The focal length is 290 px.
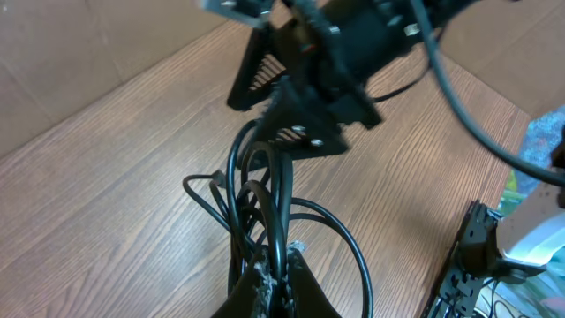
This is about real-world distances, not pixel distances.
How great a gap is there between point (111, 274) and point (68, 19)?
0.403m

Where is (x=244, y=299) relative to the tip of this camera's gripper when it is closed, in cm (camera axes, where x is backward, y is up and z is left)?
(3.4, 0.4, 0.7)

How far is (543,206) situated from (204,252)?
0.481 meters

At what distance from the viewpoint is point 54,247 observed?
455 millimetres

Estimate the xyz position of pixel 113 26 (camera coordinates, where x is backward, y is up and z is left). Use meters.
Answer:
(-0.504, 0.237, 0.302)

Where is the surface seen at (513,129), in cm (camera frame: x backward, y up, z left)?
(-79.7, 8.4, -64.5)

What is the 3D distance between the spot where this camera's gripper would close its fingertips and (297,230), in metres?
0.465

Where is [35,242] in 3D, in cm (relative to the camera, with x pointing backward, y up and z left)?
(-45.3, -13.2, 39.6)

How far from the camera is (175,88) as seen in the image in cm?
62.7

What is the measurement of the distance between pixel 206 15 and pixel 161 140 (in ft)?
1.058

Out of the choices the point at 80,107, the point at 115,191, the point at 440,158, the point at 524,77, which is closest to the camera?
the point at 115,191

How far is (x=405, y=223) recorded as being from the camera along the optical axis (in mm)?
602

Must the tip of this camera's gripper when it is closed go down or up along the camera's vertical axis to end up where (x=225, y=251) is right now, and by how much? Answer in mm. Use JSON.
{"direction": "down", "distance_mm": 128}

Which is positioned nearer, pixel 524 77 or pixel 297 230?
pixel 297 230

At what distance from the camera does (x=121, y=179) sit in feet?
1.713

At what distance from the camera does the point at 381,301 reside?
1.720 ft

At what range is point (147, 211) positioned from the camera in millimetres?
507

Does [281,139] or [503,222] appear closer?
[281,139]

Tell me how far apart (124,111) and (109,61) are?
9.8 centimetres

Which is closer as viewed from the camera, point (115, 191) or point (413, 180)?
point (115, 191)

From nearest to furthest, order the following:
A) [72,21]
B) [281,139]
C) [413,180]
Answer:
[281,139] → [72,21] → [413,180]

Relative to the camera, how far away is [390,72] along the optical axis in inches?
31.03

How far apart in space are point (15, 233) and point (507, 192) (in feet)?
4.569

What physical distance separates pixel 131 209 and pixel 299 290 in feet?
1.704

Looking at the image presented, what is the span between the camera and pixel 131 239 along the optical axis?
48.3 centimetres

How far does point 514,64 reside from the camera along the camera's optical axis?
2.539 feet

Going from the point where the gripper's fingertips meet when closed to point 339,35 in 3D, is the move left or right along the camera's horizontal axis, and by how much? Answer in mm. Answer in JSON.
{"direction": "right", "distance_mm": 34}
